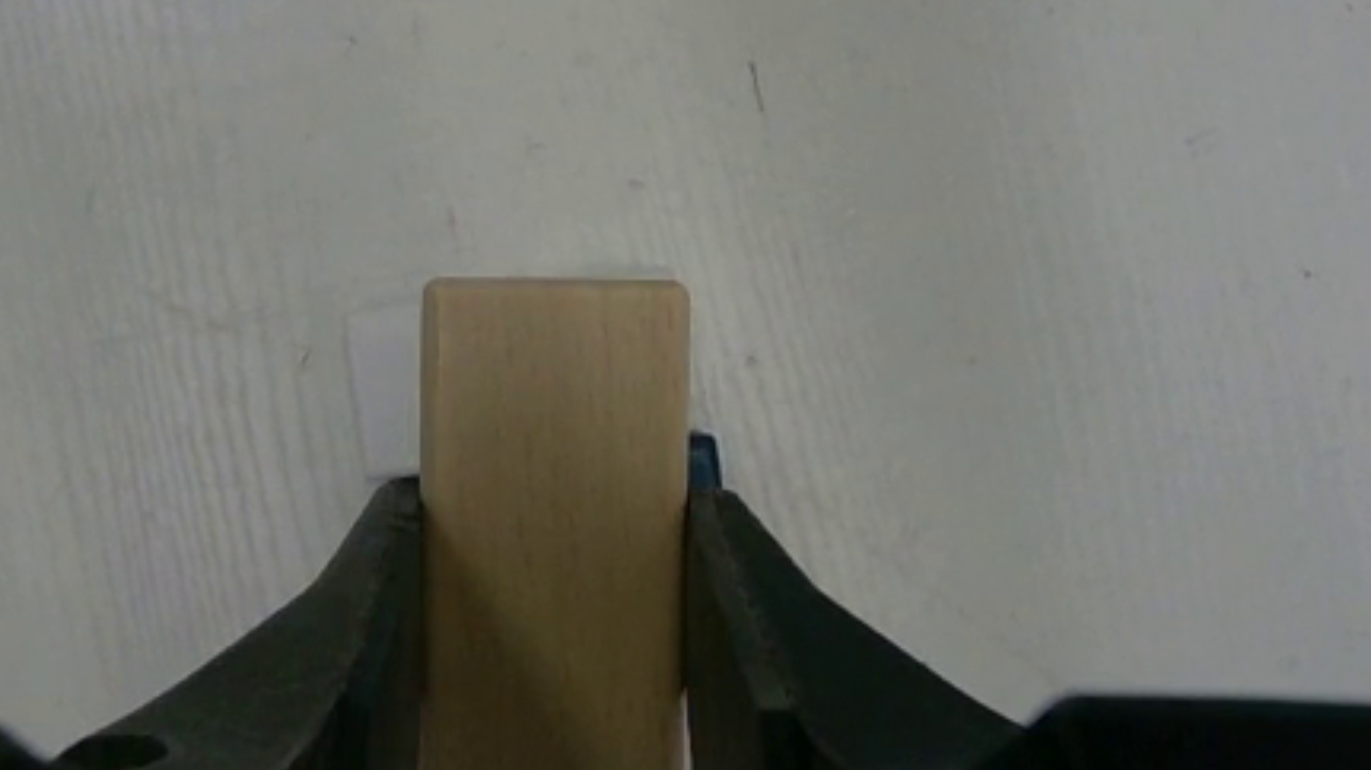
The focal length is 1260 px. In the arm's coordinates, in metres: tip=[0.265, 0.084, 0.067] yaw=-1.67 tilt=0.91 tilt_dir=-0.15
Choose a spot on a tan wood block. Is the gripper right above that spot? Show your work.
Tan wood block: pixel (551, 380)
Where the gripper would land: (570, 485)
Gap right in the picture ≈ -0.003 m
Gap up in the picture ≈ 0.013 m
Picture right, in the arm's axes = (cos(yaw), sin(yaw)) = (cos(-1.67), sin(-1.67)) = (-0.099, -0.995)
Picture up, in the arm's axes = (-sin(yaw), cos(yaw)) = (0.995, -0.099)
Move = gap right × picture right + gap up × picture up = -0.003 × (-0.099, -0.995) + 0.013 × (0.995, -0.099) = (0.013, 0.002) m
New position = tip + move = (0.265, 0.084) + (0.013, 0.002) = (0.278, 0.086) m
Length of the move = √(0.013² + 0.002²) = 0.013 m
Lined up (within 0.02 m)? 0.013 < 0.02, so yes
